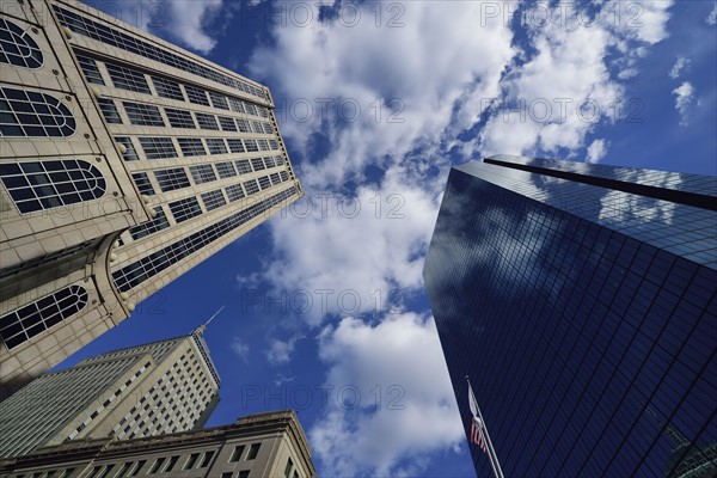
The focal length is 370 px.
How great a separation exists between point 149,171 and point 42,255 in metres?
30.3

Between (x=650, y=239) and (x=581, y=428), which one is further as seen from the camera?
(x=581, y=428)

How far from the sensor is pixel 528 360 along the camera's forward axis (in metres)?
71.7

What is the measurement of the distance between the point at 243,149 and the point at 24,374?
62.5 meters

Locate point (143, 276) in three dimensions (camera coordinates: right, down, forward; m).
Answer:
(-25.75, 4.52, 44.91)

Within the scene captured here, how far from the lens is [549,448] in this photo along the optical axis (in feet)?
204

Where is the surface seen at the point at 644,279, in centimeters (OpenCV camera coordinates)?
(3297, 461, 4309)

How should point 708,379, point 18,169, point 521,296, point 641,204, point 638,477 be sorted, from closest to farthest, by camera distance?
1. point 18,169
2. point 708,379
3. point 638,477
4. point 641,204
5. point 521,296

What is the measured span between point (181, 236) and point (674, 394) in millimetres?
60994

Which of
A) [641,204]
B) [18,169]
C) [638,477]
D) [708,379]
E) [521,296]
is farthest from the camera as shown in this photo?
[521,296]

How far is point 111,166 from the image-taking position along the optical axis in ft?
91.6

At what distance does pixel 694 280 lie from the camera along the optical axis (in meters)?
36.3

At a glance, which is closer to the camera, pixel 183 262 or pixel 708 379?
pixel 708 379

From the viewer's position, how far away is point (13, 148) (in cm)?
2183

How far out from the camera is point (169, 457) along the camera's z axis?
41469 millimetres

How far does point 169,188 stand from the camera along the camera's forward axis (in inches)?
2062

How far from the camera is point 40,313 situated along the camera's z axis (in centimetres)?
2433

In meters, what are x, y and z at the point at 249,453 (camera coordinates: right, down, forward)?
(-10.88, 21.34, 37.22)

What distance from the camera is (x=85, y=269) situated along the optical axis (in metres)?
27.4

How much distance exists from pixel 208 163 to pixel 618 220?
63340mm

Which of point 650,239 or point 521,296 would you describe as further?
point 521,296

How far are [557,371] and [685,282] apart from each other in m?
29.6

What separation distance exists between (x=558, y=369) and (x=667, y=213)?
2875 centimetres
